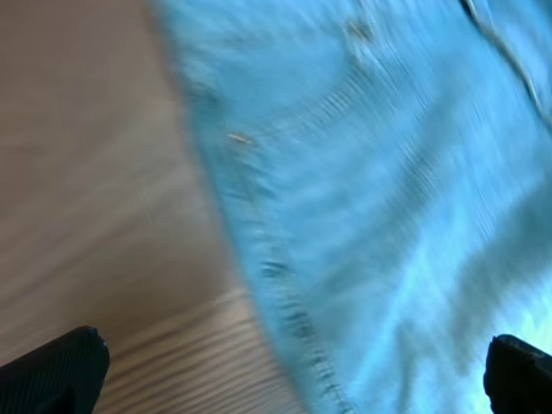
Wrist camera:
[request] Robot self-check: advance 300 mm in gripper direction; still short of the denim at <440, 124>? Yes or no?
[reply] no
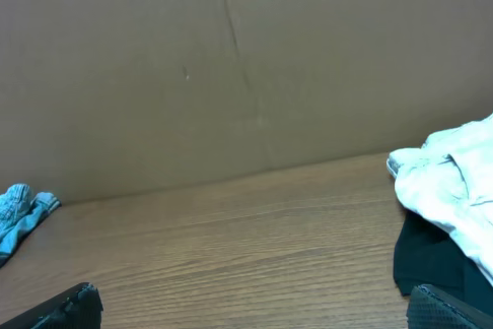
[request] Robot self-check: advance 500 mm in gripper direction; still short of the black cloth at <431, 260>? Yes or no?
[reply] no
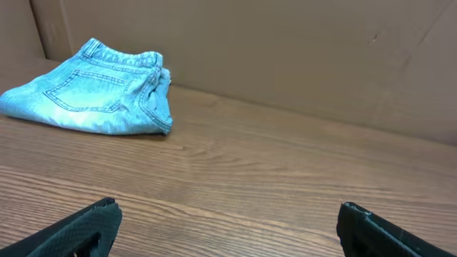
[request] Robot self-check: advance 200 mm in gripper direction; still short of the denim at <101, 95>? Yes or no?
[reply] yes
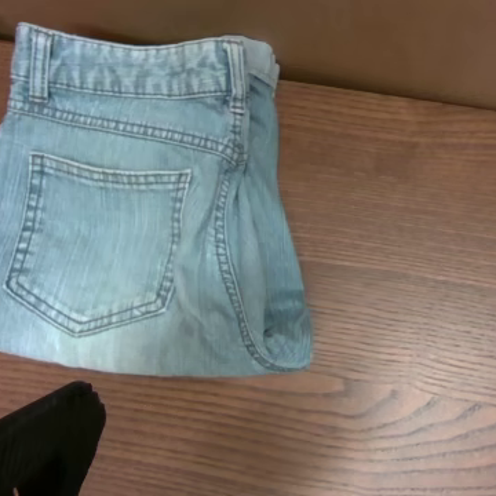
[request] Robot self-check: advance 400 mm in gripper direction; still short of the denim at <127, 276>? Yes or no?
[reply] no
